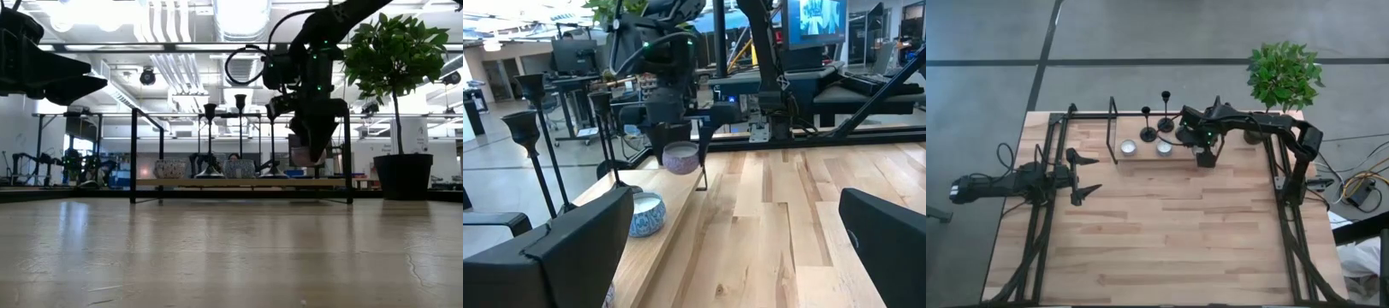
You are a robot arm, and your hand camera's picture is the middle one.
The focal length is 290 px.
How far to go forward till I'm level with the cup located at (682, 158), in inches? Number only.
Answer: 12.7
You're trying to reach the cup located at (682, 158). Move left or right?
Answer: left
